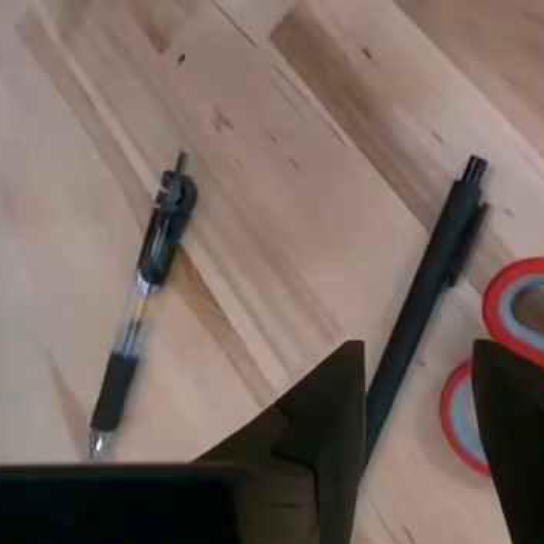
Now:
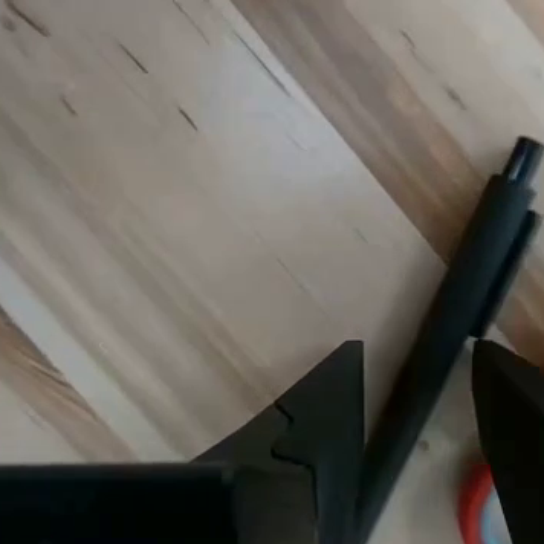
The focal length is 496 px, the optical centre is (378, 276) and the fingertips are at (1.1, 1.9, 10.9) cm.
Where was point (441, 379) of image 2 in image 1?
[427, 316]
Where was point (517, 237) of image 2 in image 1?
[469, 220]
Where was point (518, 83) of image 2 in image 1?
[476, 125]
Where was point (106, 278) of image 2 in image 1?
[252, 260]
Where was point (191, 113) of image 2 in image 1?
[297, 161]
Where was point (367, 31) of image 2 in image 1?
[389, 107]
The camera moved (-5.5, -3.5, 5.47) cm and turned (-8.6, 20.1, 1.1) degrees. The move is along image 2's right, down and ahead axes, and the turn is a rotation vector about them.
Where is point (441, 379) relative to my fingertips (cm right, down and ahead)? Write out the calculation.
In image 1: (427, 316)
Lens distortion: small
With the camera's turn undone = (427, 316) rotated by (8.6, -20.1, -1.1) degrees = (250, 241)
Disparity in x = 250 - 441 = -191 px
Pixels from centre = 250 - 378 = -128 px
Depth = (focal length * move right - pixels from centre * move ahead) / disparity = (496 * (-5.5) - (-128) * 5.47) / (-191) = (-2728 - (-700.16)) / (-191) = -2027.84 / (-191) = 10.6 cm
Right of the camera = (x - centre x) * depth / focal length = (441 - 378) * 10.6 / 496 = 1.3 cm
Down from the camera = (y - centre y) * depth / focal length = (379 - 276) * 10.6 / 496 = 2.2 cm
Offset = (right, down, depth) - fingertips = (1.3, 2.2, 10.6) - (1.1, 1.9, 10.9) = (0.2, 0.3, -0.3) cm
Between the fingers? yes
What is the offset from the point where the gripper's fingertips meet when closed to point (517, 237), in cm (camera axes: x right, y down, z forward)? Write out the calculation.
In image 1: (469, 220)
Lens distortion: small
With the camera's turn undone = (469, 220) rotated by (8.6, -20.1, -1.1) degrees = (291, 142)
Disparity in x = 291 - 517 = -226 px
Pixels from centre = 291 - 378 = -87 px
Depth = (focal length * move right - pixels from centre * move ahead) / disparity = (496 * (-5.5) - (-87) * 5.47) / (-226) = (-2728 - (-475.89)) / (-226) = -2252.11 / (-226) = 10.0 cm
Right of the camera = (x - centre x) * depth / focal length = (517 - 378) * 10.0 / 496 = 2.8 cm
Down from the camera = (y - centre y) * depth / focal length = (237 - 276) * 10.0 / 496 = -0.8 cm
Offset = (right, down, depth) - fingertips = (2.8, -0.8, 10.0) - (1.1, 1.9, 10.9) = (1.7, -2.7, -0.9) cm
Between the fingers? no
